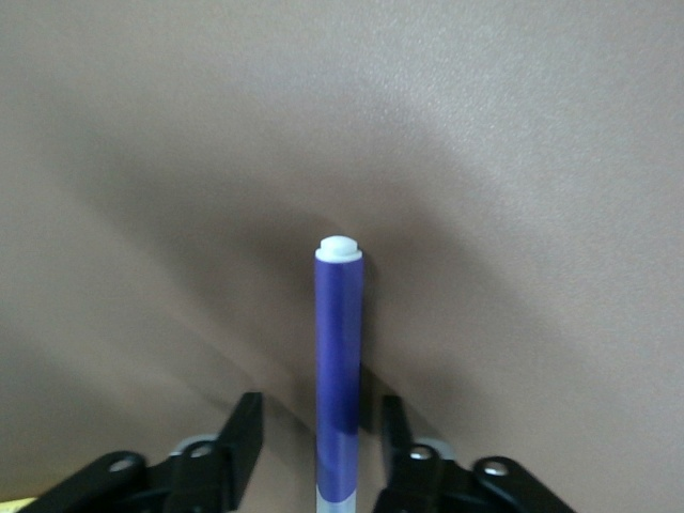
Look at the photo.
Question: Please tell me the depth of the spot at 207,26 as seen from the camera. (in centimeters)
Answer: 12.4 cm

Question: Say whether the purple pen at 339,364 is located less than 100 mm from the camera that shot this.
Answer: No

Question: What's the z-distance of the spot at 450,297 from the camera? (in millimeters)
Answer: 139 mm

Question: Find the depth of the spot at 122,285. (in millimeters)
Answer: 150 mm

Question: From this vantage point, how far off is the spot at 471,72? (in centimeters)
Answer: 12.0 cm

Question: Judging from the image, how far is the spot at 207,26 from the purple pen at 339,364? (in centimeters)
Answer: 11.3 cm

